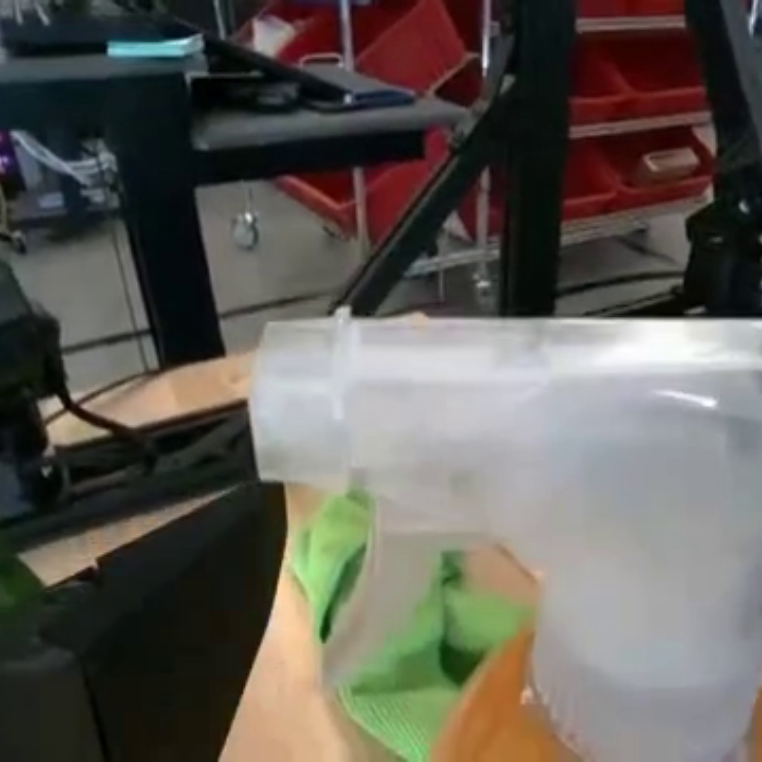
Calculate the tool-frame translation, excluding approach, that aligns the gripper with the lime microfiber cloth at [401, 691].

left 0.032 m; down 0.163 m

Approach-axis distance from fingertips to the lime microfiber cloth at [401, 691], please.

0.131 m

